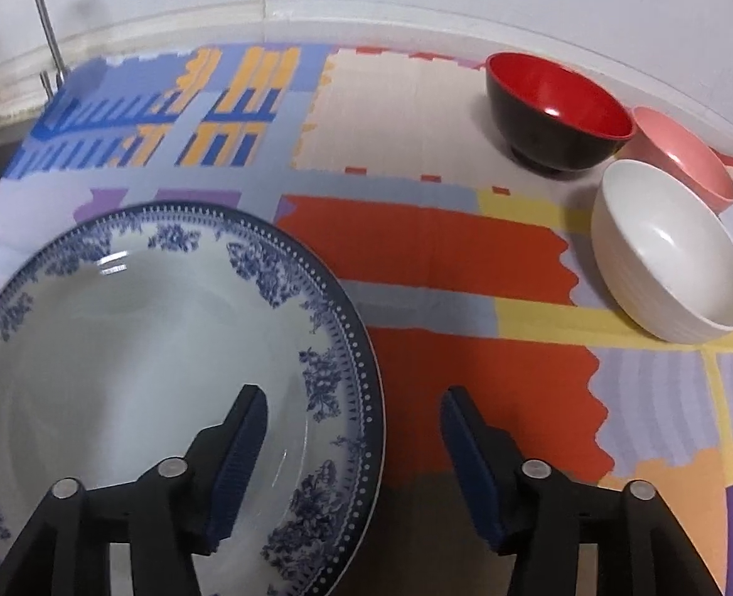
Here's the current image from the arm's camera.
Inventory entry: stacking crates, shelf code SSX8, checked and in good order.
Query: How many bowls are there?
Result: There are three bowls.
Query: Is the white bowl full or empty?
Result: The white bowl looks empty.
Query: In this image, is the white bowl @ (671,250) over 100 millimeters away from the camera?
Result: yes
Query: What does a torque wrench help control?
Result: It helps control how tightly a bolt or nut is turned.
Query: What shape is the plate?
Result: The plate is round.
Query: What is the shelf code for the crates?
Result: SSX8
